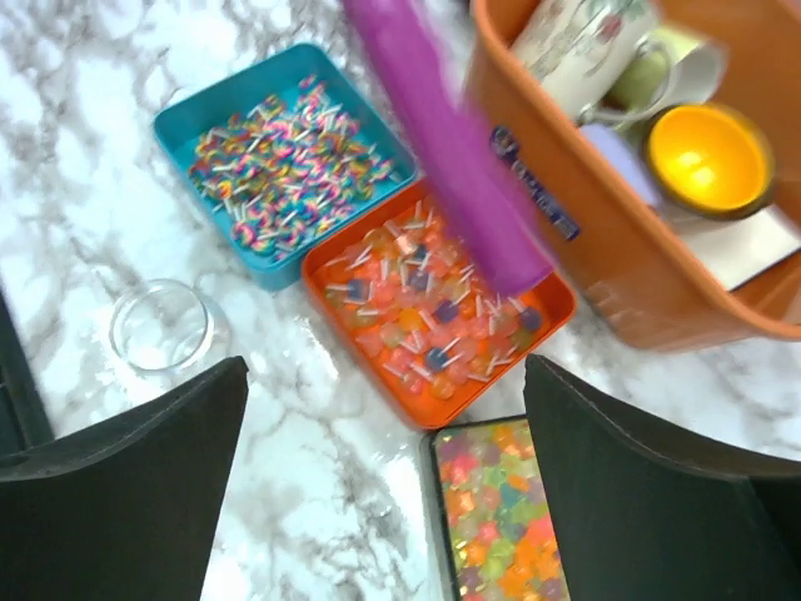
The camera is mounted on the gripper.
Input: how far is the teal tray at (x=188, y=119) off the gripper centerline, left or right? Roughly is fine. Tell me briefly.
Output: 8 inches left, more or less.
Input: Right or left: which way to slide the gripper toward the orange basket at (x=643, y=281)? Tell me briefly.
Output: Right, as far as I can tell.
Input: Would you say the purple scoop at (x=484, y=207) is left or right of the gripper? Tell me briefly.
Output: Going by the photo, right.
